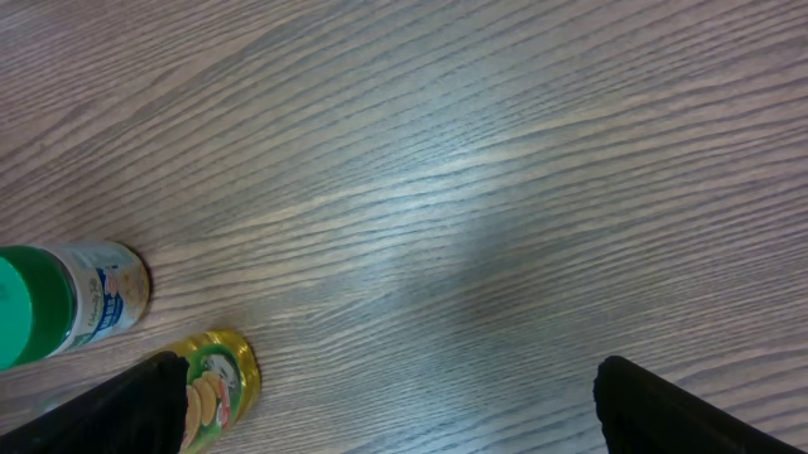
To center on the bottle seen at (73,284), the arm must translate left.
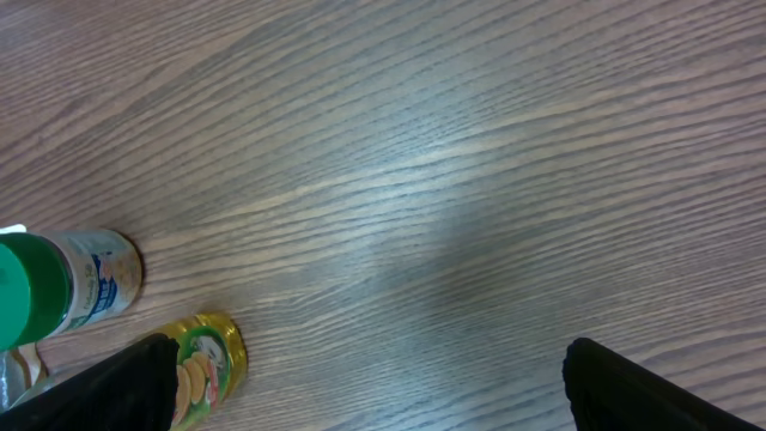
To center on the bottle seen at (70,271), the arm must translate left.
